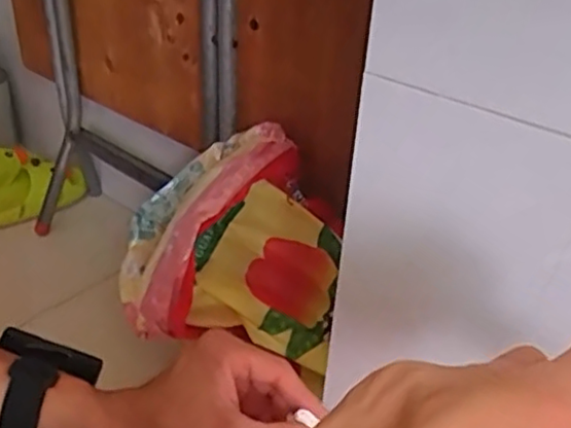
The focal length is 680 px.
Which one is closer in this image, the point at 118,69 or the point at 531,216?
the point at 531,216

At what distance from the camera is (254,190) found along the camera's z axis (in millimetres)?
803

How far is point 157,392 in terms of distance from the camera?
0.400 meters

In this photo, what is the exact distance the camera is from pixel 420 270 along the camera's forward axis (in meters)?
0.409

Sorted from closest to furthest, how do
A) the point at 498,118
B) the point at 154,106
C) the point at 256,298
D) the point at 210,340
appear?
the point at 498,118 < the point at 210,340 < the point at 256,298 < the point at 154,106

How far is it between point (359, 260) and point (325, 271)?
1.159 ft

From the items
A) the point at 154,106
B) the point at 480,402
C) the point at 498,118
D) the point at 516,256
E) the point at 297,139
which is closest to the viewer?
the point at 480,402

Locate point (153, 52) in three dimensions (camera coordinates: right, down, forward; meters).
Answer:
(-0.189, -0.232, 0.972)

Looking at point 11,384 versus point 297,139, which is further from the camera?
point 297,139

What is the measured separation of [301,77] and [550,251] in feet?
1.658

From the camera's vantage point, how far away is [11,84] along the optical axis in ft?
4.526

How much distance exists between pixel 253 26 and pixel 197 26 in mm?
93

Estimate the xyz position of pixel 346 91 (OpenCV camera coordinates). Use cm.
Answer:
(6.8, -13.8, 77.2)

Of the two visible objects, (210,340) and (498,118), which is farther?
(210,340)

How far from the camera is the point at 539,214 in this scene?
339 millimetres

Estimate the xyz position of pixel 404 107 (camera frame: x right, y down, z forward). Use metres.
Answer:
(0.062, -0.055, 0.360)

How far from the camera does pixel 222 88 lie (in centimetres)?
85.8

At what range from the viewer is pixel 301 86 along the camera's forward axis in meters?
0.811

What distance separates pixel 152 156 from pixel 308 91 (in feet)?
1.507

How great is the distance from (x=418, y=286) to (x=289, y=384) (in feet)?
0.322

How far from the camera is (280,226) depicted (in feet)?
2.646

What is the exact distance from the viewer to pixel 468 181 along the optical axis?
358 millimetres

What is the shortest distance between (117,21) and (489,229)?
784 mm
